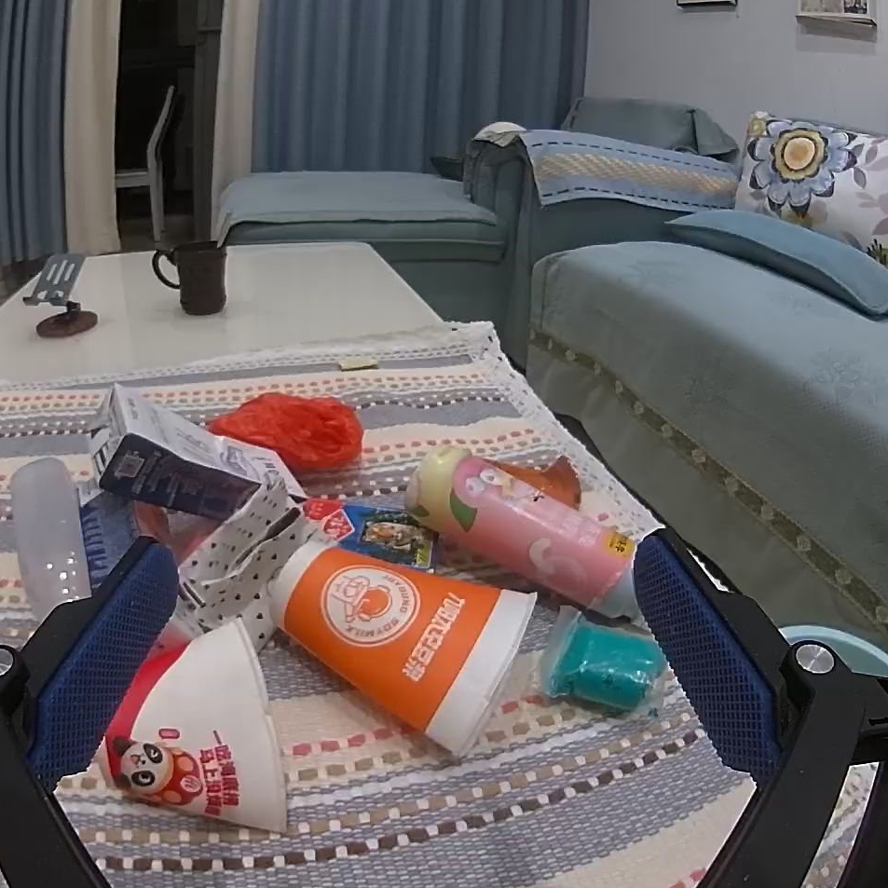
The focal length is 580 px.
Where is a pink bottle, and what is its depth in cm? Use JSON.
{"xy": [520, 525], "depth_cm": 30.5}
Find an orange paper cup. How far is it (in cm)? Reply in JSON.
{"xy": [399, 636], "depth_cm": 23.5}
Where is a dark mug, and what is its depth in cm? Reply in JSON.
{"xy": [198, 277], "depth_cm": 73.8}
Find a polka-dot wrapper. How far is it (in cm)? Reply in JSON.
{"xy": [245, 539], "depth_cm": 27.4}
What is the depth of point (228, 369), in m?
0.582
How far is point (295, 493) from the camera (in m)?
0.352
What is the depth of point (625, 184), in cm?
125.8
